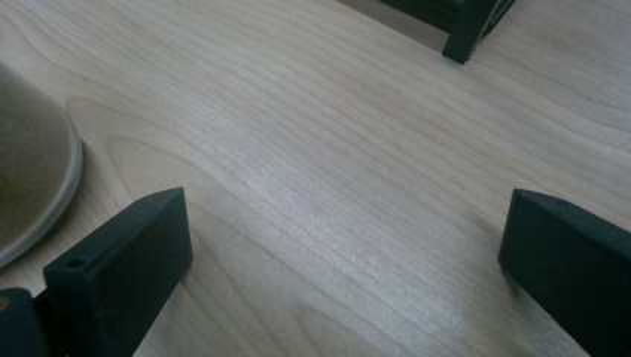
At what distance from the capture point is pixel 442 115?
0.142 metres

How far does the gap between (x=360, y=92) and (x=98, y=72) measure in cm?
12.3

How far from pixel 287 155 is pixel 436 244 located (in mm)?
65

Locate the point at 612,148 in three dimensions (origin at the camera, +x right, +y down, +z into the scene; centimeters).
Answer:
(12.5, -1.3, 13.5)

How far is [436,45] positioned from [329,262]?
12.3 centimetres

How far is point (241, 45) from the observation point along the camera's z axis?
15.9 cm

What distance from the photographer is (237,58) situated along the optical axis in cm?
15.5

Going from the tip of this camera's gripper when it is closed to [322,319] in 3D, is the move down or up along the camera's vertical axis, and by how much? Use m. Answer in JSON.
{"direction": "down", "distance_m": 0.038}

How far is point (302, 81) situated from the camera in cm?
14.9

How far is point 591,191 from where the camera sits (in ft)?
0.411

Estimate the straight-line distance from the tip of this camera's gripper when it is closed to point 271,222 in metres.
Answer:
0.026

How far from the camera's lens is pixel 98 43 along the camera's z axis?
6.28 inches

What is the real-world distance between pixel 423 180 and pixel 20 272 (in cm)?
13.5

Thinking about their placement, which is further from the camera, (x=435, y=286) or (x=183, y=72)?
(x=183, y=72)

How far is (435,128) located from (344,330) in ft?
0.294

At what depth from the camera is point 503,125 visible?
140mm

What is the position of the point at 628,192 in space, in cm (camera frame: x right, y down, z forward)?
(12.2, 0.6, 12.5)

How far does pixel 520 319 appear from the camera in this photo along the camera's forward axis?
9.4cm

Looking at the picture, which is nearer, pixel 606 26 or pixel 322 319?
pixel 322 319

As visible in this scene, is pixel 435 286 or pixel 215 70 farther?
pixel 215 70

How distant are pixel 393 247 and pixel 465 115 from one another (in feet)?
0.234

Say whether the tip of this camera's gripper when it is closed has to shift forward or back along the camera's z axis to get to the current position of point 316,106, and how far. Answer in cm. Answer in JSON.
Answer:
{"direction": "forward", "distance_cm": 3.0}

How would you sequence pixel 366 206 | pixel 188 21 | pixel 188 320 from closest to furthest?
pixel 188 320, pixel 366 206, pixel 188 21

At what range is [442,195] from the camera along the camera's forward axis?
4.90 inches

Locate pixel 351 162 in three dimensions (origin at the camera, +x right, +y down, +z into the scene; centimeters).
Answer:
(1.5, -0.6, 12.9)

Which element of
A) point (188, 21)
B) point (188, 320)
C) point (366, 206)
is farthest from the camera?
point (188, 21)

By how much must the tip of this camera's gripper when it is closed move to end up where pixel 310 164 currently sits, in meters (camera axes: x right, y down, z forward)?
(-0.011, -0.012, 0.016)
